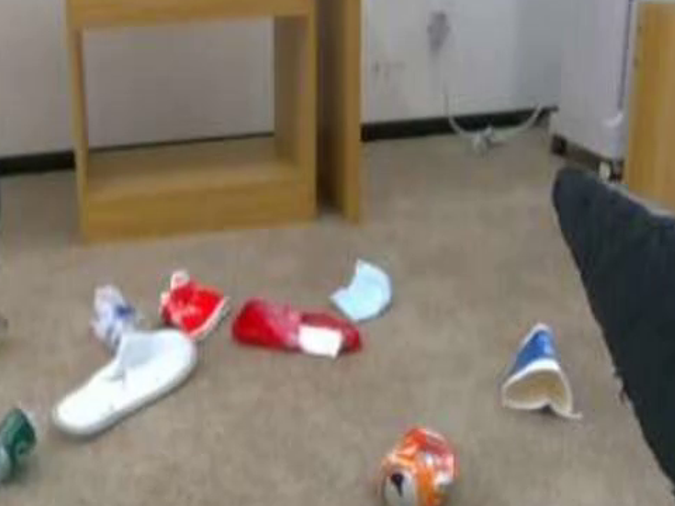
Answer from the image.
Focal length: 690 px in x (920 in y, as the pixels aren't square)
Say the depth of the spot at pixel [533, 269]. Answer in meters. 1.487 meters.
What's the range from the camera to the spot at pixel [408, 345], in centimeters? 120.4 centimeters.
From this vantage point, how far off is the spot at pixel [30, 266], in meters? 1.422 meters.
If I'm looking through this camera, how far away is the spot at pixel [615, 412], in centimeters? 107.3 centimeters.
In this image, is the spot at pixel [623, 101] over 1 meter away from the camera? Yes.
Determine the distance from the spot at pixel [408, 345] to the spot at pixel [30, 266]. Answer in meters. 0.839 meters.
